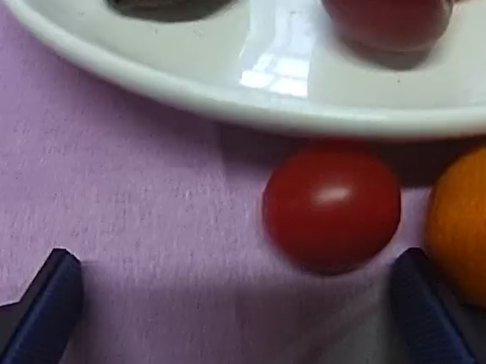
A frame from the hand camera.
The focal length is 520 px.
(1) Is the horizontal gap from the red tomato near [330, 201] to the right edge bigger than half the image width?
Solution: No
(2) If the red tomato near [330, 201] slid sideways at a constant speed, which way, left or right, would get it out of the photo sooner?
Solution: Right
